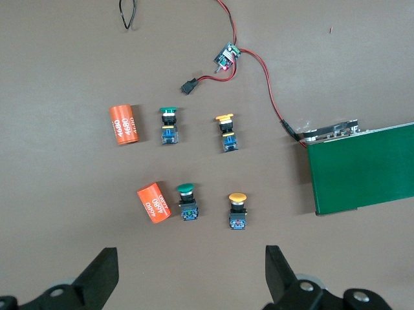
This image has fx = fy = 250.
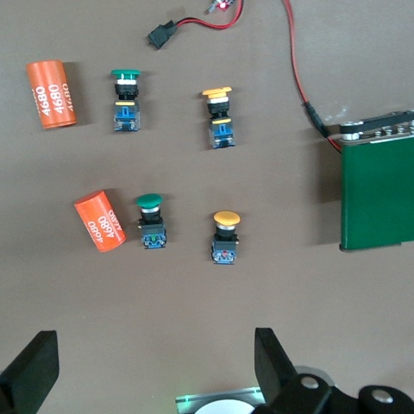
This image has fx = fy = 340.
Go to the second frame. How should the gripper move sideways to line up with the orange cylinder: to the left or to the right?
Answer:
left
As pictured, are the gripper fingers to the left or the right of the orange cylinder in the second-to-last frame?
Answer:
right
